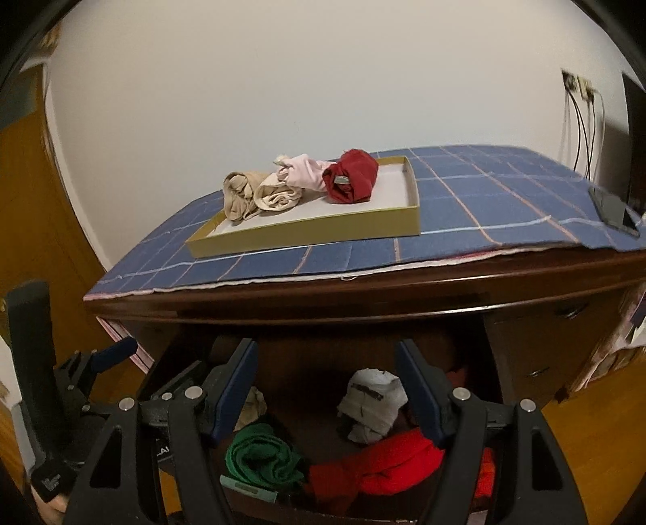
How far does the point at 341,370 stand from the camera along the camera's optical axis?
30.8 cm

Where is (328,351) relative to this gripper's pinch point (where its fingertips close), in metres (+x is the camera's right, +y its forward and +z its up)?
(0.008, 0.205, -0.066)

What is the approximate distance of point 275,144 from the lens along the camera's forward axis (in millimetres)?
655

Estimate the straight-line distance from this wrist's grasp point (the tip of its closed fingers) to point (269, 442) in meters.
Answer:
0.115

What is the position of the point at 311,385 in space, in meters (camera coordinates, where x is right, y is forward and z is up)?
(-0.013, 0.300, -0.138)

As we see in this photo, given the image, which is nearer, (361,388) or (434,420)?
(434,420)

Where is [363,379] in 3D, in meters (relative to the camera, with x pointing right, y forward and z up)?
(0.046, 0.266, -0.115)

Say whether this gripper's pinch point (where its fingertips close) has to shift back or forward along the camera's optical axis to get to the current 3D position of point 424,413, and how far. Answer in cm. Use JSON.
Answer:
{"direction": "back", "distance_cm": 5.9}

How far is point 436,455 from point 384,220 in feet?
0.749

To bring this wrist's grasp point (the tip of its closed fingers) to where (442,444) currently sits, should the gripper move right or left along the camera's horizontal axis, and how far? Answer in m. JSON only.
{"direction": "right", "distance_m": 0.035}

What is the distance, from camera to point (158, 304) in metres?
0.290

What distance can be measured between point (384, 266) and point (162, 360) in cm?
30.7

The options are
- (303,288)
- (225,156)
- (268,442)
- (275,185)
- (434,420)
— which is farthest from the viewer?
(225,156)

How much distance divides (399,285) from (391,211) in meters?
0.075

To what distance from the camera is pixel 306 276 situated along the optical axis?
9.04 inches

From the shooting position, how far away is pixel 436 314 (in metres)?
0.208

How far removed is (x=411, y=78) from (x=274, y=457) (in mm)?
784

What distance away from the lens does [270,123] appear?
2.008ft

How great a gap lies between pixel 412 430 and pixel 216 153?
84.7 cm

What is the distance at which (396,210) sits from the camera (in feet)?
0.737

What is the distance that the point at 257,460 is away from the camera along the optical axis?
15.6cm

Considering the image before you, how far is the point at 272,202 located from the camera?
359 mm

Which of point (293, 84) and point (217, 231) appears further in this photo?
point (293, 84)

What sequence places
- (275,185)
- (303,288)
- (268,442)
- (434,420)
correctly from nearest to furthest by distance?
(434,420), (268,442), (303,288), (275,185)

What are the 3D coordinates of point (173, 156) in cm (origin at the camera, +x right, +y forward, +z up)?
(-52.4, 69.6, 42.7)

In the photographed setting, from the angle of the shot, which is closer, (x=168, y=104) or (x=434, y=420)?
(x=434, y=420)

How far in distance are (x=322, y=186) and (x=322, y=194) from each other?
4.1cm
